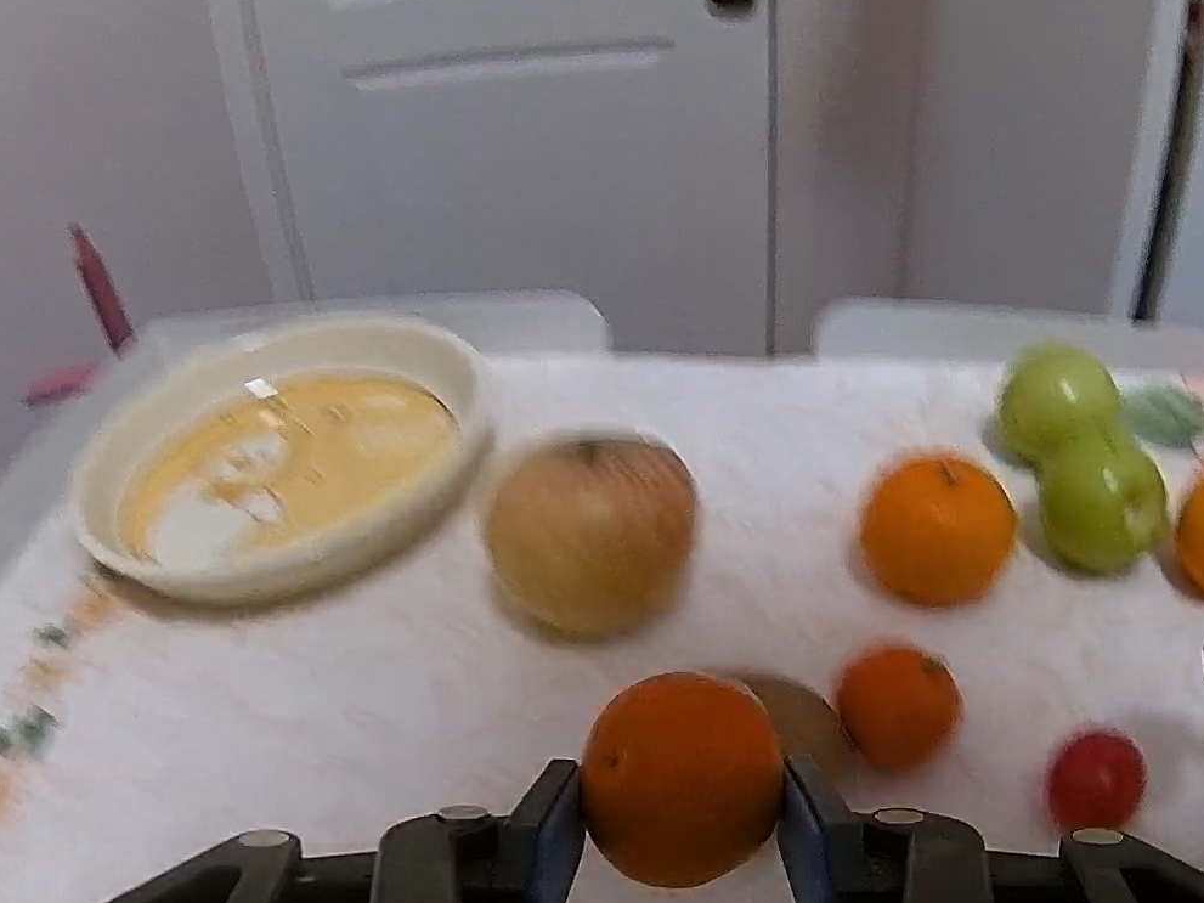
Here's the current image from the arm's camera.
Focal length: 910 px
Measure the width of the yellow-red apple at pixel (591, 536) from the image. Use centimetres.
7 cm

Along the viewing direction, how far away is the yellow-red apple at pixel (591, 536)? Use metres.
0.27 m

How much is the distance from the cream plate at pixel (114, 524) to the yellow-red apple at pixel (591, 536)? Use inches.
9 in

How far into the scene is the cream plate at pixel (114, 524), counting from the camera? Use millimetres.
347 mm

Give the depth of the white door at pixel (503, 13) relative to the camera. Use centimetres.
106 cm

